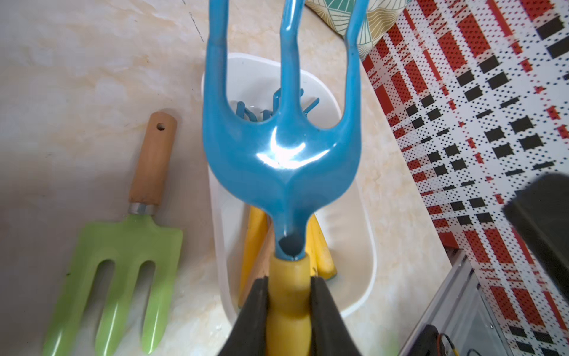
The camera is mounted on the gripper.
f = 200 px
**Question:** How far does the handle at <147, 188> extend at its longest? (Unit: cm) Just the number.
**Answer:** 8.0

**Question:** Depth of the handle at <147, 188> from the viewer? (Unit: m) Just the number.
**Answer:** 0.168

